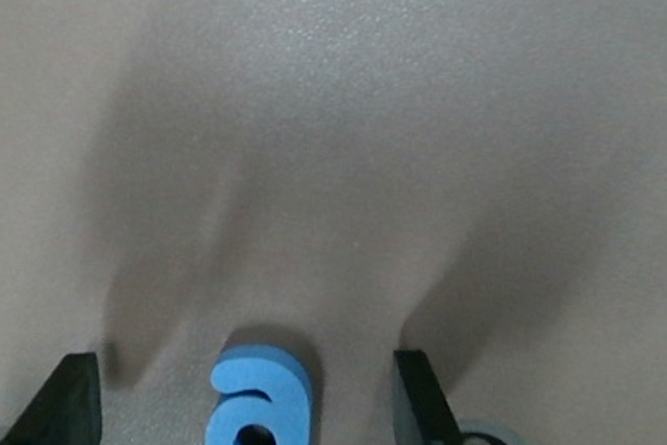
Operator: Required end-effector translation to the blue letter at (257, 432)?
Robot: right: 0.1 inches / down: 0.4 inches / back: 0.3 inches
